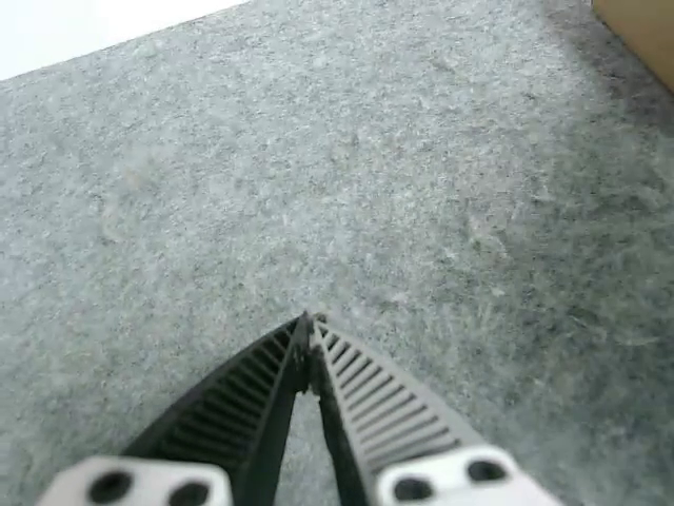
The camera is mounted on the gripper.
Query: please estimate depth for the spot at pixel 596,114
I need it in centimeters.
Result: 23.9
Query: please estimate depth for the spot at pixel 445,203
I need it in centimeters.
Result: 22.5
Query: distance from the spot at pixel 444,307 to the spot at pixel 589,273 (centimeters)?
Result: 5.8
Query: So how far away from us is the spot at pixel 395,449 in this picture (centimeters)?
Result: 8.0
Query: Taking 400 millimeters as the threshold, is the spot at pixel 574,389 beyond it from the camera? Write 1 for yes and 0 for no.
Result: 0
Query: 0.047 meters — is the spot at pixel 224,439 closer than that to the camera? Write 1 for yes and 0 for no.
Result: 0
